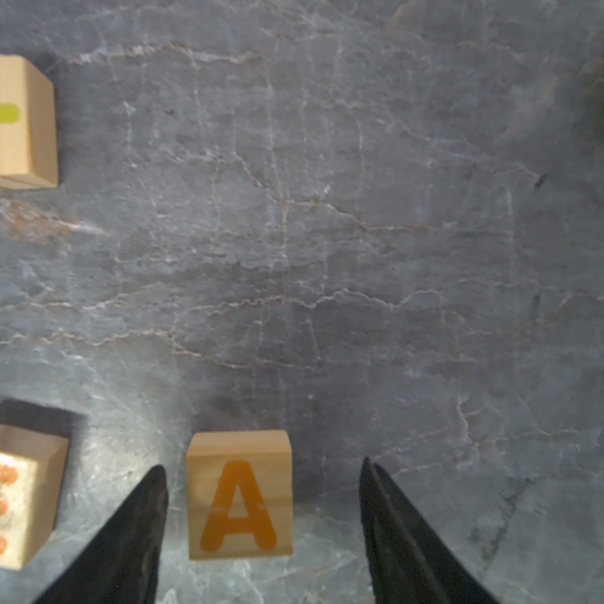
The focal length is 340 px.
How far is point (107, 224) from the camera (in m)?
0.105
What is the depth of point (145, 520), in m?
0.083
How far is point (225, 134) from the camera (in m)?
0.106
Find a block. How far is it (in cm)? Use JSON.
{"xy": [237, 464], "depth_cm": 8.9}
